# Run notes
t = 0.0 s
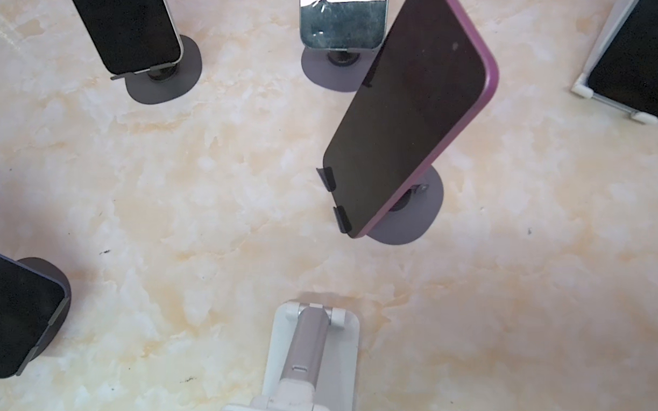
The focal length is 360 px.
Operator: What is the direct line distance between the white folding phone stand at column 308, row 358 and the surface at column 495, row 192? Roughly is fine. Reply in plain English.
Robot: The real-world distance between the white folding phone stand at column 308, row 358 and the surface at column 495, row 192 is approximately 8 inches.
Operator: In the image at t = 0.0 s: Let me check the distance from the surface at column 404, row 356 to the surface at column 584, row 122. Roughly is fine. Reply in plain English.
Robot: The actual distance between the surface at column 404, row 356 and the surface at column 584, row 122 is close to 10 inches.
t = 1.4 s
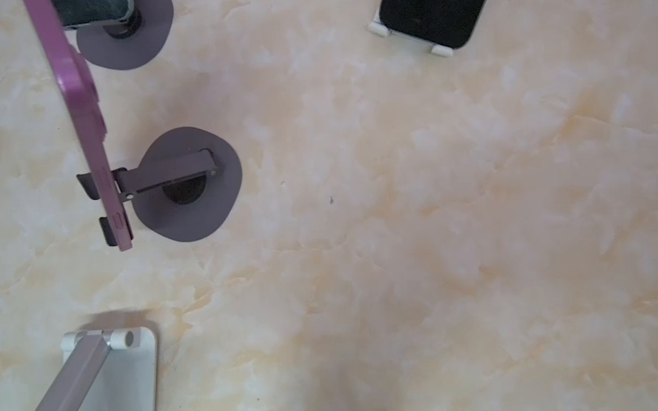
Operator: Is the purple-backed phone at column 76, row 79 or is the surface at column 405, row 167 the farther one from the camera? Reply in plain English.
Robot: Ranking the purple-backed phone at column 76, row 79 and the surface at column 405, row 167 by depth, the farther comes out as the surface at column 405, row 167.
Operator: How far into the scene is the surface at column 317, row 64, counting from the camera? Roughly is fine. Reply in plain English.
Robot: The surface at column 317, row 64 sits 12 inches from the camera.
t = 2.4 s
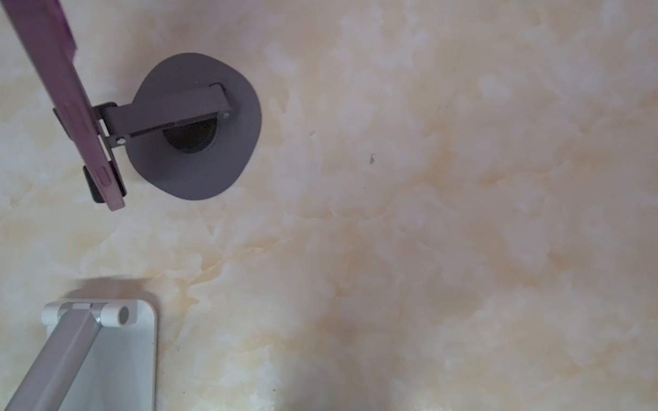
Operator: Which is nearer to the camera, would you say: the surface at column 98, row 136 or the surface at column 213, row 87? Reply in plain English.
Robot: Measured from the camera, the closer of the surface at column 98, row 136 and the surface at column 213, row 87 is the surface at column 98, row 136.
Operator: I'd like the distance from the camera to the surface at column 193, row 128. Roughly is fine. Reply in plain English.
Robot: The camera sees the surface at column 193, row 128 at a depth of 9 inches.
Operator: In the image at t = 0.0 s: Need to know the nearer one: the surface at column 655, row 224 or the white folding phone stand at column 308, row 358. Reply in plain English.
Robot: Comparing how far the surface at column 655, row 224 and the white folding phone stand at column 308, row 358 are from the camera, the nearer is the white folding phone stand at column 308, row 358.
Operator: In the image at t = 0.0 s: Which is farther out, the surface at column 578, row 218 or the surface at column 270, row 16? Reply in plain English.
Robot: From the camera's viewpoint, the farther of the surface at column 578, row 218 and the surface at column 270, row 16 is the surface at column 270, row 16.
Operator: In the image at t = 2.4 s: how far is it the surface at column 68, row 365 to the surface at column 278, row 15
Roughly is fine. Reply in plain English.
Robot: The distance separating the surface at column 68, row 365 and the surface at column 278, row 15 is roughly 9 inches.
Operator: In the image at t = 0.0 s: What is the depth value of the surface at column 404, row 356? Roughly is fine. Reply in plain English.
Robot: The distance between the camera and the surface at column 404, row 356 comes out to 10 inches.
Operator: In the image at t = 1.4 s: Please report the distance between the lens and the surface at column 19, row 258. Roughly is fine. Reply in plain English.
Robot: Measured from the camera, the surface at column 19, row 258 is 10 inches away.
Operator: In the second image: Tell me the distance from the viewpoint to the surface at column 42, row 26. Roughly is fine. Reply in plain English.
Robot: The surface at column 42, row 26 lies at roughly 5 inches from the camera.
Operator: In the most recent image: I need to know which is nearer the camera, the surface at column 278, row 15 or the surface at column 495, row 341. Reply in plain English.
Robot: Comparing the surface at column 278, row 15 with the surface at column 495, row 341, the nearer to the camera is the surface at column 495, row 341.
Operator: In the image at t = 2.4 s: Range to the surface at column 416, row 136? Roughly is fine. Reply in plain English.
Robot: Along the camera's viewing axis, the surface at column 416, row 136 is 9 inches out.
